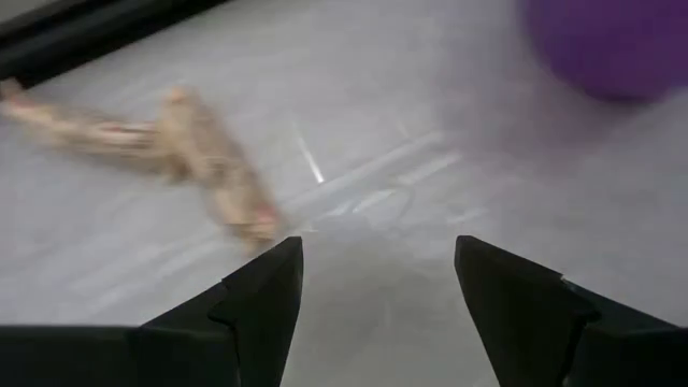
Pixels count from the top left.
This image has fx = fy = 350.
What forward advance puts the fingertips level with the purple bucket located at (610, 43)?
A: 6.1 centimeters
B: 11.2 centimeters
C: 20.6 centimeters
D: 3.3 centimeters
Answer:
A
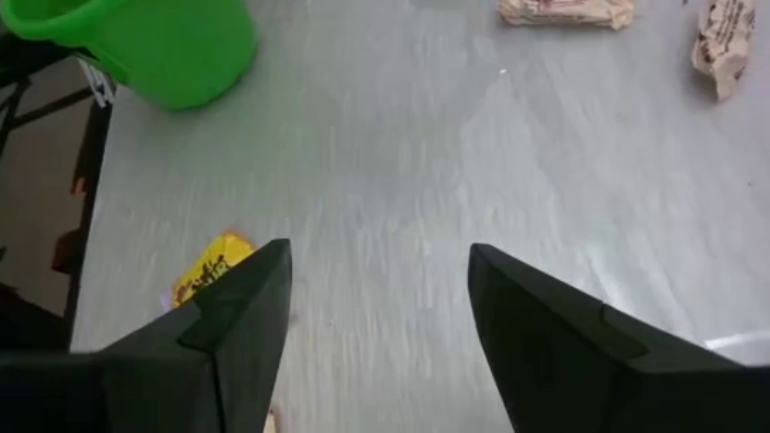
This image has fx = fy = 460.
What forward advance puts the fingertips level with the packet located at (728, 16)?
A: 17.0 centimeters
B: 34.6 centimeters
Answer:
A
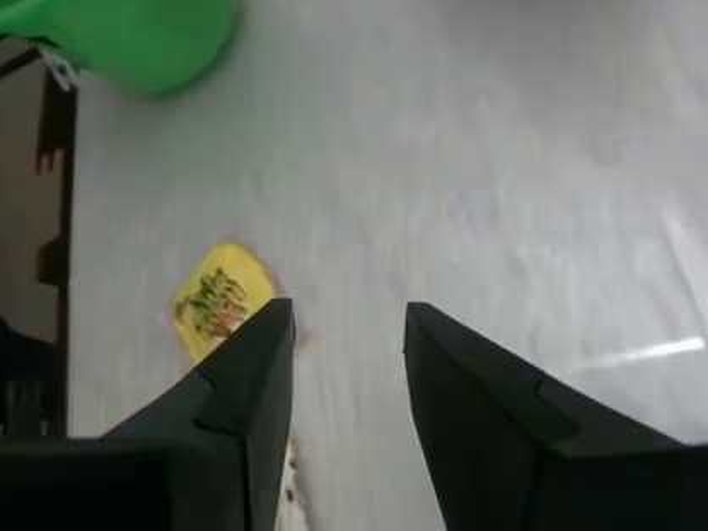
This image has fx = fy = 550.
What forward advance puts the fingertips level with the yellow packet located at (227, 289)?
A: 9.7 centimeters
B: 13.6 centimeters
C: 19.0 centimeters
Answer:
C
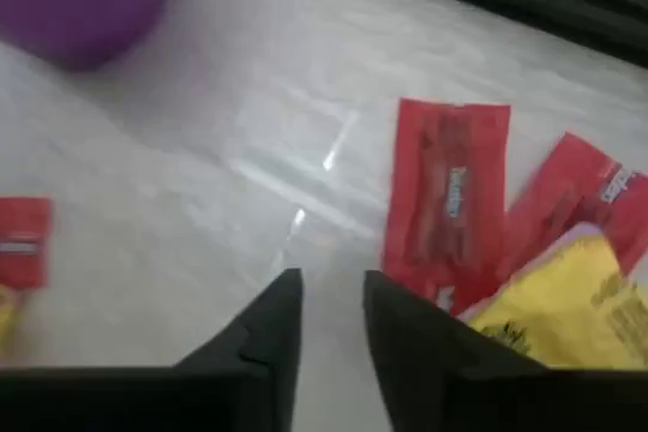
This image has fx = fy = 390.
What forward advance puts the fingertips level with the red candy packet located at (447, 202)?
A: 11.8 centimeters
B: 8.3 centimeters
Answer:
B
